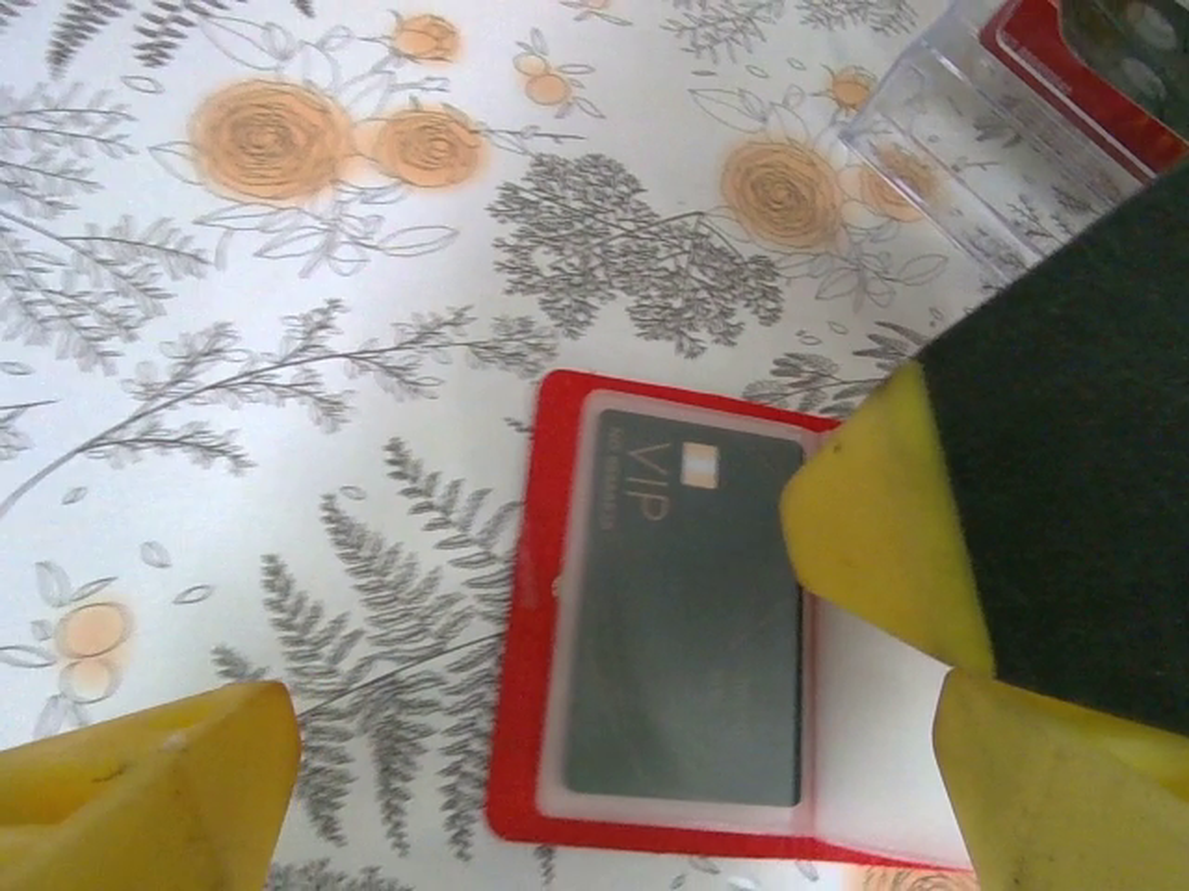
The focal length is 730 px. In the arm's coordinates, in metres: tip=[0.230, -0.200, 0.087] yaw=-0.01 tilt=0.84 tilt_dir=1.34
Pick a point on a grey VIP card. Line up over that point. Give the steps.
Grey VIP card: pixel (682, 697)
Going straight down, the gripper lands at: (541, 714)
Gap right in the picture ≈ 0.031 m
Gap up in the picture ≈ 0.003 m
Picture right, in the arm's axes = (cos(yaw), sin(yaw)) = (cos(-0.01), sin(-0.01)) = (1.000, -0.010)
Picture up, in the arm's axes = (-sin(yaw), cos(yaw)) = (0.010, 1.000)
Move = gap right × picture right + gap up × picture up = 0.031 × (1.000, -0.010) + 0.003 × (0.010, 1.000) = (0.031, 0.003) m
Target = tip + move = (0.230, -0.200) + (0.031, 0.003) = (0.261, -0.197) m
Length of the move = √(0.031² + 0.003²) = 0.031 m
Lined up before moving (within 0.02 m)? 0.031 ≥ 0.02, so no
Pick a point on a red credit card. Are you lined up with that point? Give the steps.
Red credit card: pixel (1022, 36)
Going straight down, the gripper lands at: (541, 714)
Gap right in the picture ≈ 0.141 m
Gap up in the picture ≈ 0.192 m
Picture right, in the arm's axes = (cos(yaw), sin(yaw)) = (cos(-0.01), sin(-0.01)) = (1.000, -0.010)
Picture up, in the arm's axes = (-sin(yaw), cos(yaw)) = (0.010, 1.000)
Move = gap right × picture right + gap up × picture up = 0.141 × (1.000, -0.010) + 0.192 × (0.010, 1.000) = (0.143, 0.191) m
Target = tip + move = (0.230, -0.200) + (0.143, 0.191) = (0.373, -0.009) m
Length of the move = √(0.143² + 0.191²) = 0.239 m
Lined up (within 0.02 m)? 0.239 ≥ 0.02, so no
